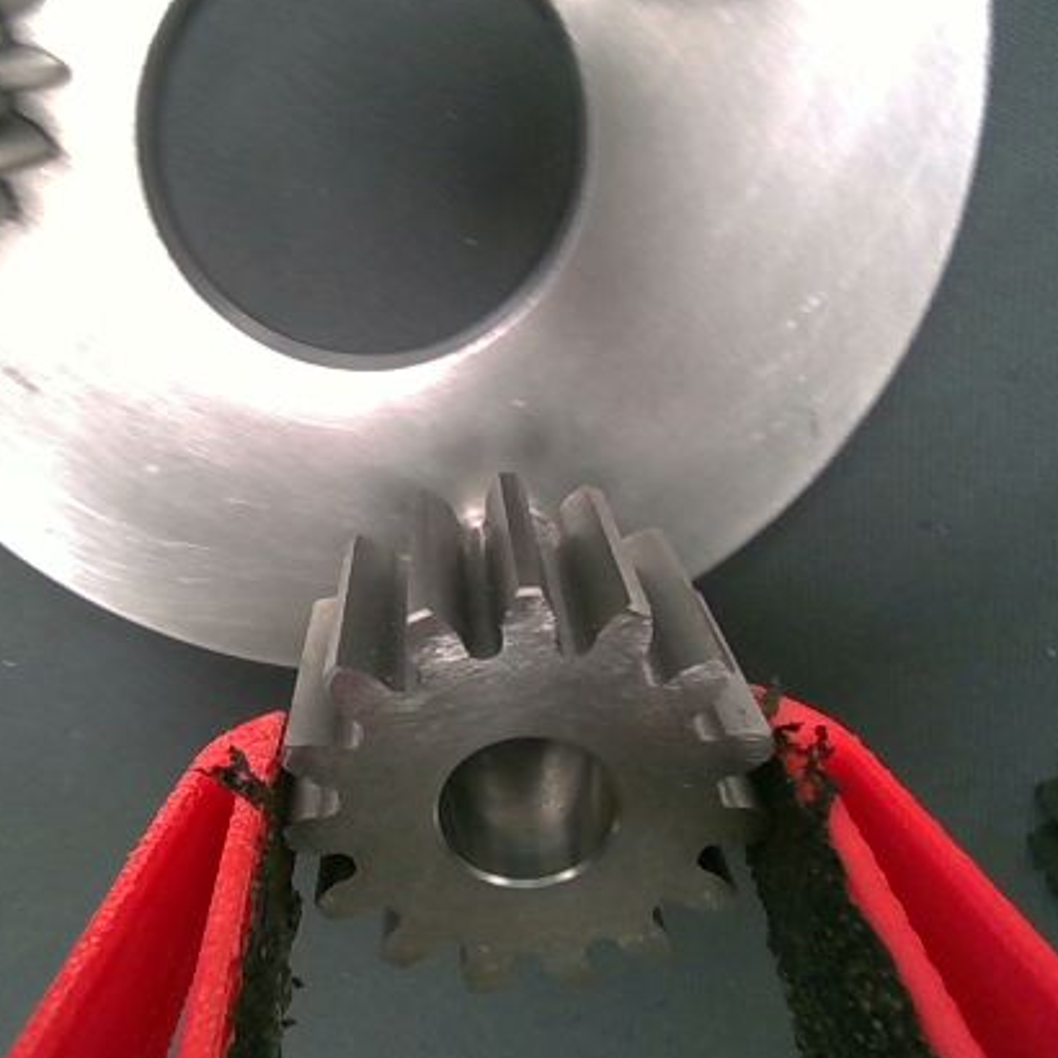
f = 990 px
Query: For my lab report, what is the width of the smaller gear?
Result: 3.8 centimetres.
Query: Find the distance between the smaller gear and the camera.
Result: 9.0 centimetres.
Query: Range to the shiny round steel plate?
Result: 11.4 centimetres.
